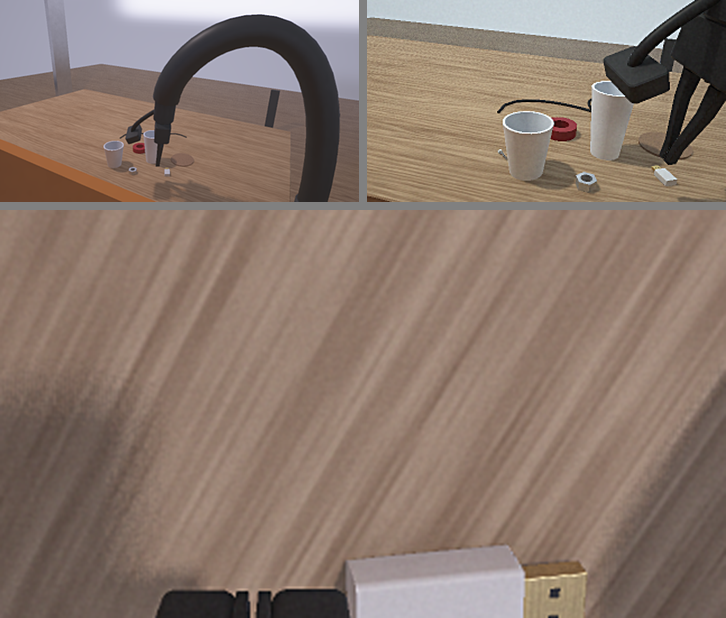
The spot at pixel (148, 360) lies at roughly 7 inches from the camera.
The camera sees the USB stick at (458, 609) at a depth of 7 inches.
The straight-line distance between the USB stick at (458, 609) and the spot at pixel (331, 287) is 2 inches.
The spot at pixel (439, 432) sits 7 inches from the camera.
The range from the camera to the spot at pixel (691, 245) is 7 inches.
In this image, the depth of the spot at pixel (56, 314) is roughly 7 inches.
